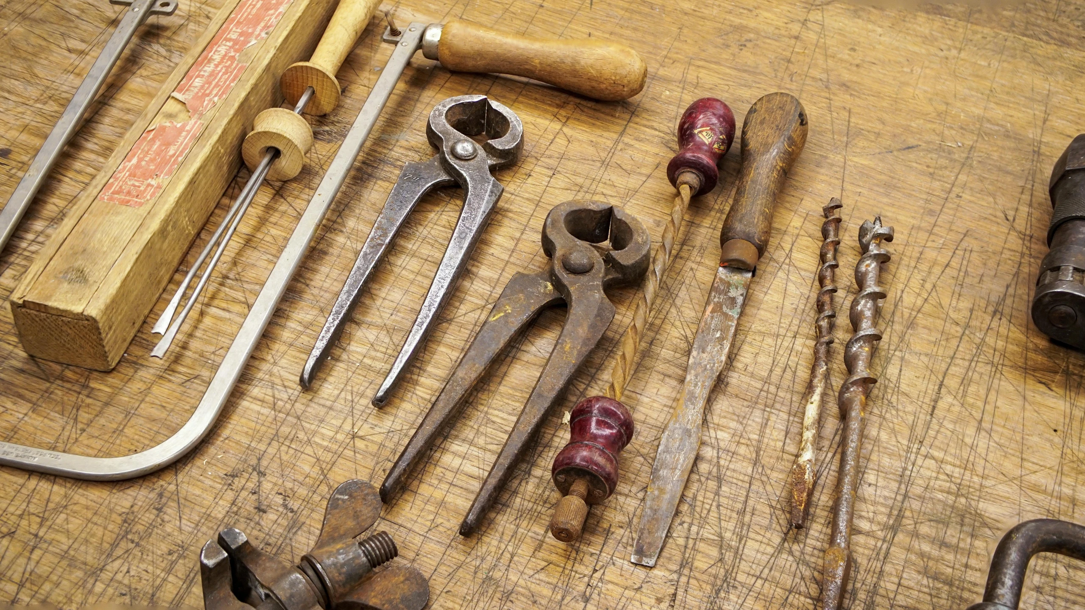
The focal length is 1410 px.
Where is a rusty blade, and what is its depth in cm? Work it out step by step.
Pixel: (690, 410)
Edge pixels: (642, 564), (736, 270)
Apparent size = √((736 - 642)² + (564 - 270)²) = 309 px
Real size ≈ 16.0 cm
Distance from the camera = focal length × real size / apparent size = 1410 × 16.0 / 309 = 73.0 cm
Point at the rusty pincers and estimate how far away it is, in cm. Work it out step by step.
Pixel: (518, 311)
Edge pixels: (387, 499), (622, 210)
Apparent size = √((622 - 387)² + (499 - 210)²) = 372 px
Real size ≈ 19.9 cm
Distance from the camera = focal length × real size / apparent size = 1410 × 19.9 / 372 = 75.4 cm
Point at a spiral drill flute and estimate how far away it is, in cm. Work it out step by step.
Pixel: (817, 369)
Edge pixels: (798, 529), (833, 197)
Apparent size = √((833 - 798)² + (529 - 197)²) = 334 px
Real size ≈ 17.7 cm
Distance from the camera = focal length × real size / apparent size = 1410 × 17.7 / 334 = 74.7 cm
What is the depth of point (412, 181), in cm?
80.5
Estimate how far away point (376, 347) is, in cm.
75.1
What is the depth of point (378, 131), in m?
0.857
